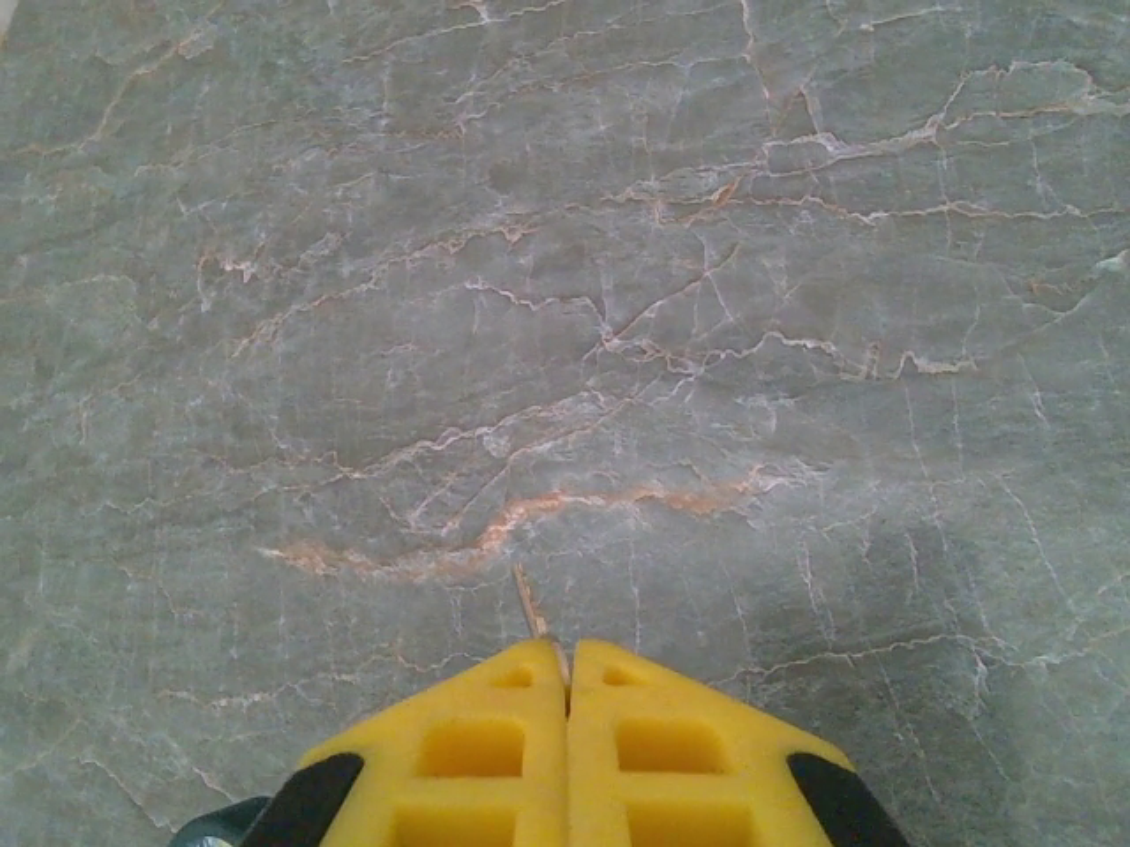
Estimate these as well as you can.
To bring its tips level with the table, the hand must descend 92 mm.
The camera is 183 mm above the table.
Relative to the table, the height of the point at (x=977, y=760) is 0 mm.
